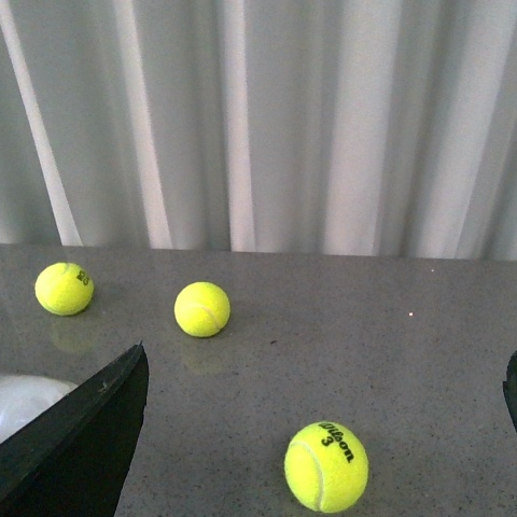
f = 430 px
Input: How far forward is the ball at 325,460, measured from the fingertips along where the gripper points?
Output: Approx. 13.1cm
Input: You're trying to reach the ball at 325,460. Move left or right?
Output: Right
